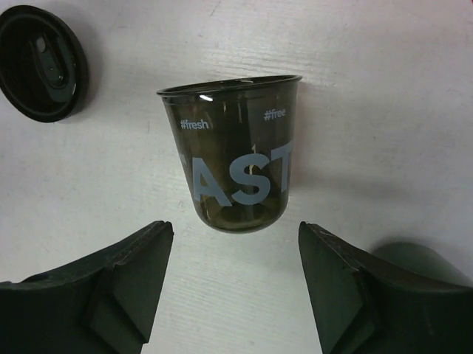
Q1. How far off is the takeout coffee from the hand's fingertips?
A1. approx. 24 millimeters

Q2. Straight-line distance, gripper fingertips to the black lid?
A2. approx. 224 millimeters

